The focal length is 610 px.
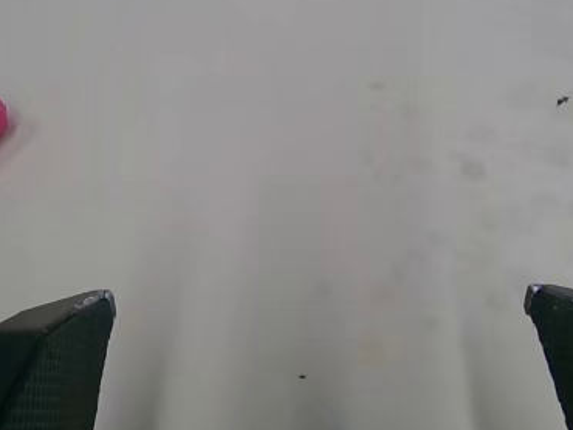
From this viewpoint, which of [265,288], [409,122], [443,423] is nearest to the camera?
[443,423]

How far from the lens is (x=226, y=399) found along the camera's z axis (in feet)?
0.44

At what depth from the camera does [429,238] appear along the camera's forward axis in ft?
0.52

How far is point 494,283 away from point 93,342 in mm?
100

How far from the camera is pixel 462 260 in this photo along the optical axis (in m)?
0.15

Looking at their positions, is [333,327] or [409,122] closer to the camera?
[333,327]

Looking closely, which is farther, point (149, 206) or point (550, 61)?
point (550, 61)

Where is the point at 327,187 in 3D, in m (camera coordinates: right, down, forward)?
(0.011, -0.007, 0.171)

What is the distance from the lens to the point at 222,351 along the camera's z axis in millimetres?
141

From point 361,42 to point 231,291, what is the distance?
10.3 cm

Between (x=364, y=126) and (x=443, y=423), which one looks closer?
(x=443, y=423)

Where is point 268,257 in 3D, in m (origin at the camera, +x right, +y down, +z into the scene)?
(-0.005, 0.011, 0.157)

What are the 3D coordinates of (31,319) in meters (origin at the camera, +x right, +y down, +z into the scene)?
(-0.034, 0.014, 0.079)

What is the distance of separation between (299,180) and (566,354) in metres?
0.10

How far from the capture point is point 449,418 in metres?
0.13

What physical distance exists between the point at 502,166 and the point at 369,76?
0.169 ft

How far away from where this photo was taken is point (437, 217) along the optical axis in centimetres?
16.4

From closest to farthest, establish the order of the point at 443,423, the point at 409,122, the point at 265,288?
the point at 443,423 < the point at 265,288 < the point at 409,122

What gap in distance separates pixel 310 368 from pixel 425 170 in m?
0.07

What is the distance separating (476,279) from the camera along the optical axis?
0.499 ft

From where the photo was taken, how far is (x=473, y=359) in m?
0.14

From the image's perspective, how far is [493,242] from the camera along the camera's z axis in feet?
0.52

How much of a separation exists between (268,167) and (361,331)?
5.7 cm
